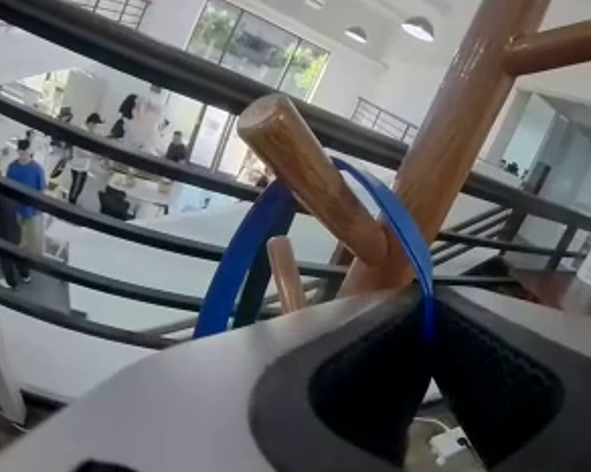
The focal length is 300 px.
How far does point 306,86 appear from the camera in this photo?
6.209 meters

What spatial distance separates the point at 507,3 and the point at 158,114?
743.3 centimetres

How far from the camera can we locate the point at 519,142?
3.841m

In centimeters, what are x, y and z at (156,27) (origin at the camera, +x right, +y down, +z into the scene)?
(-308.8, -375.5, 543.6)

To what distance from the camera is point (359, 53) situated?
573.8cm

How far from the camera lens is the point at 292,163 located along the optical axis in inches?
3.67

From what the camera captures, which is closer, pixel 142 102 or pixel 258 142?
pixel 258 142

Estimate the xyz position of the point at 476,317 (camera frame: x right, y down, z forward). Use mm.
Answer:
(49, 26, 80)

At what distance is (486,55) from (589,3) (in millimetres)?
4468

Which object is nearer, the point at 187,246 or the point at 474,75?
the point at 474,75

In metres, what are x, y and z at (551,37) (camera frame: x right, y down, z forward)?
(0.098, -0.076, 0.074)

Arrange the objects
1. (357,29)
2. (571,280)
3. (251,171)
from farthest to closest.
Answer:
(251,171), (357,29), (571,280)

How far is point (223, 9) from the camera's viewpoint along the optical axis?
5405 mm

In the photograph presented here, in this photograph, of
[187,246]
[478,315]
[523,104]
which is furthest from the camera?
[523,104]

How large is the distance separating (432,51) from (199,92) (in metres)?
5.623

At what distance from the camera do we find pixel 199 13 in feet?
17.731

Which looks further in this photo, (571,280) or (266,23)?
(266,23)

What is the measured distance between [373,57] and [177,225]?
542.2cm

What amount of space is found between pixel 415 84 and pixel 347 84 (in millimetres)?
1604

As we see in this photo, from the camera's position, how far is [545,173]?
265.7 cm

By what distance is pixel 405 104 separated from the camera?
5265mm

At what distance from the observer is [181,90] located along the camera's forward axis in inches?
23.49
